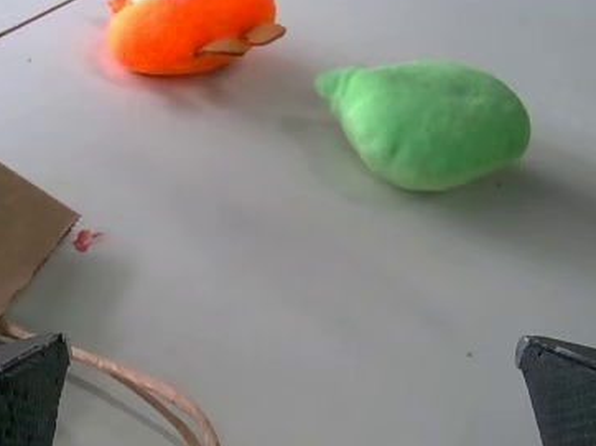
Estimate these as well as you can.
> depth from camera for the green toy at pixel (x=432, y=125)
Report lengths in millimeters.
299 millimeters
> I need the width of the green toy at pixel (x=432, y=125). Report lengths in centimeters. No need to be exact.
9 centimeters
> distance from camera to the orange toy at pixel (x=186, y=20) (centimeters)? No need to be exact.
33 centimeters
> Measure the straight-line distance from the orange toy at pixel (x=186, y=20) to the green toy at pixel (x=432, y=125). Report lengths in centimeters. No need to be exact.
13 centimeters
